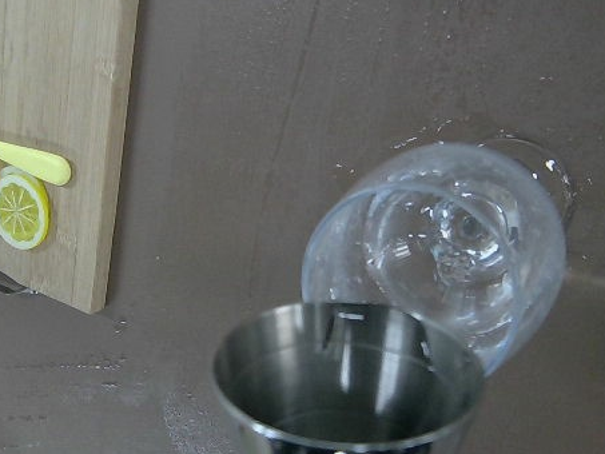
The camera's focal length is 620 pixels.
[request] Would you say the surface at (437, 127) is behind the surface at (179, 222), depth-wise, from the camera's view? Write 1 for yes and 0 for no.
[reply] 0
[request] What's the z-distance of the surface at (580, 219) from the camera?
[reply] 33.2 centimetres
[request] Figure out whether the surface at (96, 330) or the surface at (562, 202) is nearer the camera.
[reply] the surface at (562, 202)
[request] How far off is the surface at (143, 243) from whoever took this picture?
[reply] 45.8 centimetres
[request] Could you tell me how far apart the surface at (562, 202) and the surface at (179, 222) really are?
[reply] 25.0 centimetres
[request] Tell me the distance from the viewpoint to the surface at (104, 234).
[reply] 45.9 centimetres
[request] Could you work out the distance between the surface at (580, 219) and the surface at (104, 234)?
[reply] 32.0 centimetres
